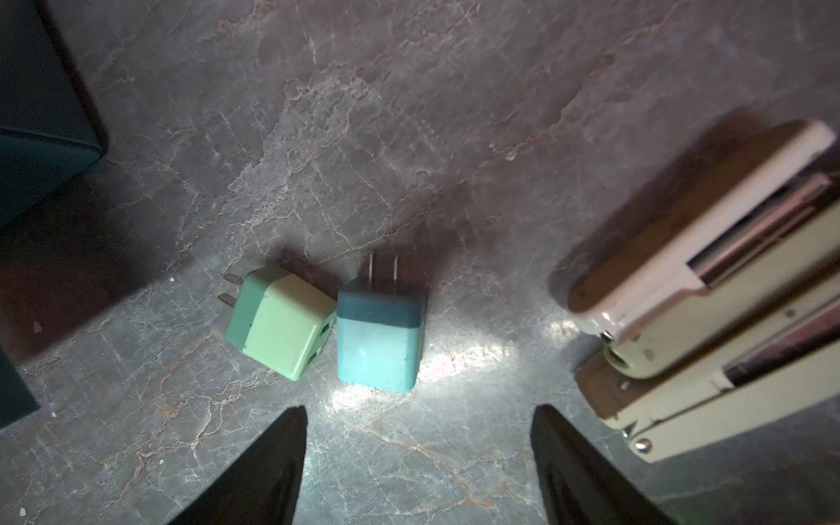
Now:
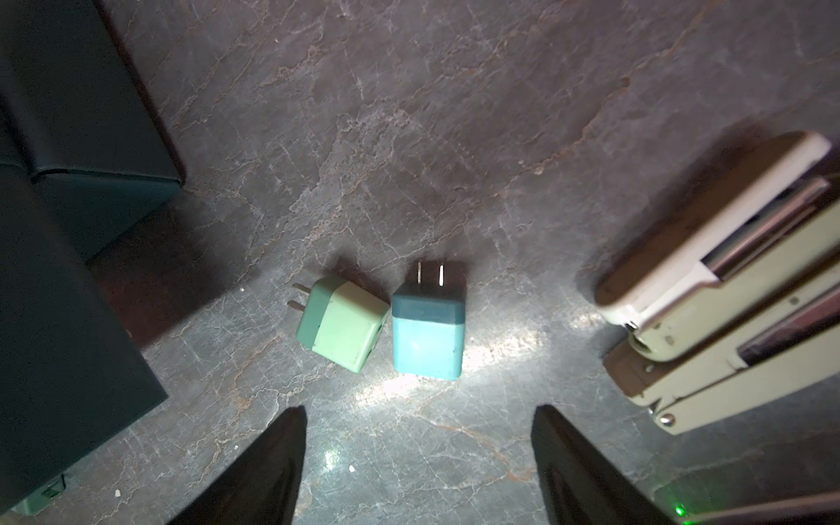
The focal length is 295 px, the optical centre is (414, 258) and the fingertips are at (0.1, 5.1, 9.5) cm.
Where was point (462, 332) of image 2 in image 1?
[417, 337]
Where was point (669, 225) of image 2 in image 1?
[652, 223]
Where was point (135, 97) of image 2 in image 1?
[47, 46]
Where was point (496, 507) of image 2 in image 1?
out of view
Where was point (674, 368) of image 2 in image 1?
[653, 387]
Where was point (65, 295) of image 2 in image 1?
out of view
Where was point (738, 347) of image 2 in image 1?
[724, 364]
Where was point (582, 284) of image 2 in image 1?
[554, 287]
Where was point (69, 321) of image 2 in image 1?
out of view
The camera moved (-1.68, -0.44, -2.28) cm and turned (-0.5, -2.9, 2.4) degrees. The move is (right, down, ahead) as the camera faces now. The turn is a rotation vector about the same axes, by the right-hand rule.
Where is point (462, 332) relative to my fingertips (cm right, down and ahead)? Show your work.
Same point in image 1: (417, 337)
Lens distortion: small
With the camera's turn undone = (417, 337) rotated by (0.5, 2.9, -2.4) degrees = (435, 334)
Shift in x = 435 - 462 = -27 px
Pixels from centre = 435 - 414 = 21 px
Depth = (focal length · move right - pixels from centre · move ahead) / shift = (295 · (-1.68) - 21 · (-2.28)) / (-27) = (-495.6 - (-47.88)) / (-27) = -447.72 / (-27) = 16.6 cm
Right of the camera ≈ 2.7 cm
Down from the camera ≈ 3.9 cm
From the fingertips = (right, down, depth) - fingertips = (2.7, 3.9, 16.6) - (0.1, 5.1, 9.5) = (2.6, -1.2, 7.1) cm
Would the fingertips close on that exact spot? no
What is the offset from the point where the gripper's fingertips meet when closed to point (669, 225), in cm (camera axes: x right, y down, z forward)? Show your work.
Same point in image 1: (652, 223)
Lens distortion: small
With the camera's turn undone = (652, 223) rotated by (0.5, 2.9, -2.4) degrees = (676, 208)
Shift in y = 208 - 225 = -17 px
Pixels from centre = 208 - 258 = -50 px
Depth = (focal length · move down - pixels from centre · move ahead) / shift = (295 · (-0.44) - (-50) · (-2.28)) / (-17) = (-129.8 - 114) / (-17) = -243.8 / (-17) = 14.3 cm
Right of the camera = (x - centre x) · depth / focal length = (669 - 414) · 14.3 / 295 = 12.4 cm
Down from the camera = (y - centre y) · depth / focal length = (225 - 258) · 14.3 / 295 = -1.6 cm
From the fingertips = (right, down, depth) - fingertips = (12.4, -1.6, 14.3) - (0.1, 5.1, 9.5) = (12.3, -6.7, 4.8) cm
Would the fingertips close on that exact spot? no
